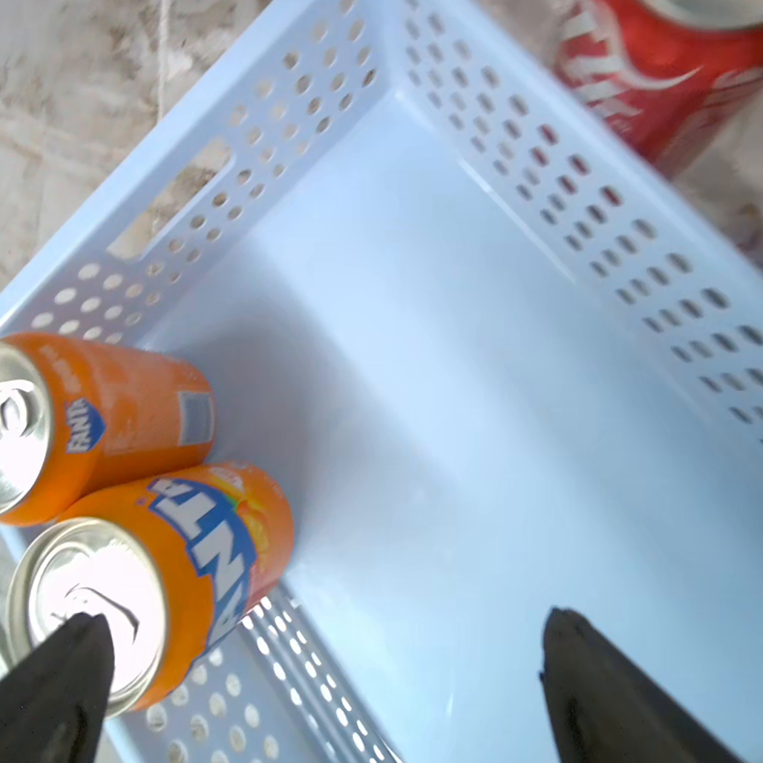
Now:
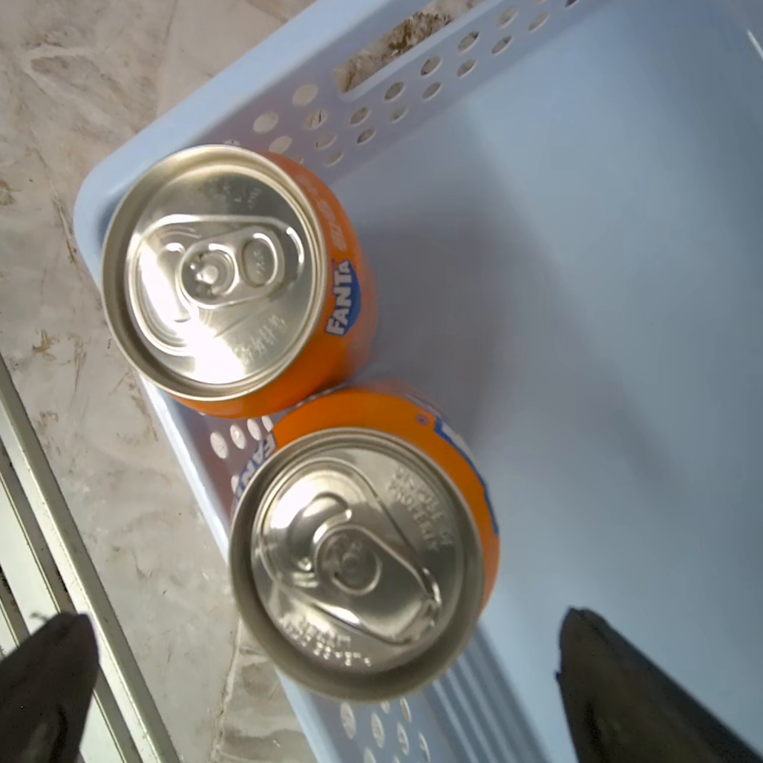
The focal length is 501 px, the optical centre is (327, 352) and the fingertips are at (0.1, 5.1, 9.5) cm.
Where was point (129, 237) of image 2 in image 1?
out of view
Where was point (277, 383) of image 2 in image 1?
[34, 496]
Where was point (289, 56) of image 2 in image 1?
[66, 248]
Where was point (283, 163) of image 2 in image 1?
[29, 341]
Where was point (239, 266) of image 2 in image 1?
[0, 419]
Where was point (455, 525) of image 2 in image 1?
[155, 574]
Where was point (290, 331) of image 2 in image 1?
[38, 457]
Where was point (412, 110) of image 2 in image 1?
[205, 250]
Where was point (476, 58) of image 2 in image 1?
[239, 205]
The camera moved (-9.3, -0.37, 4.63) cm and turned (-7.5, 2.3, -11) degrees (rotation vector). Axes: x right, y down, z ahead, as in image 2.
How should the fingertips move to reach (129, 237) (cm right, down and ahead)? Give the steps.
Same point in image 1: out of view, so can't triangulate
Estimated depth ≈ 11.8 cm
Right of the camera ≈ -4.7 cm
Down from the camera ≈ -2.5 cm
Offset = (right, down, depth) − fingertips = (-4.7, -2.5, 11.8) − (0.1, 5.1, 9.5) = (-4.8, -7.6, 2.3) cm
Would closing now pinch that exact spot? no
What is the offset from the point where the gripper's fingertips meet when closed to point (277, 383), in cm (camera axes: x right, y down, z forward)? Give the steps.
Same point in image 1: (34, 496)
Lens distortion: small
With the camera's turn undone = (34, 496) rotated by (7.5, -2.3, 11) degrees = (-3, 370)
Shift in x = -3 − 277 = -280 px
Pixels from centre = -3 − 327 = -330 px
Depth = (focal length × move right − pixels from centre × move ahead) ÷ shift = (501 × (-9.3) − (-330) × 4.63) ÷ (-280) = (-4659.3 − (-1527.9)) ÷ (-280) = -3131.4 ÷ (-280) = 11.2 cm
Right of the camera = (x − centre x) × depth ÷ focal length = (277 − 327) × 11.2 ÷ 501 = -1.1 cm
Down from the camera = (y − centre y) × depth ÷ focal length = (383 − 352) × 11.2 ÷ 501 = 0.7 cm
Offset = (right, down, depth) − fingertips = (-1.1, 0.7, 11.2) − (0.1, 5.1, 9.5) = (-1.2, -4.4, 1.7) cm
Would closing now pinch that exact spot? no
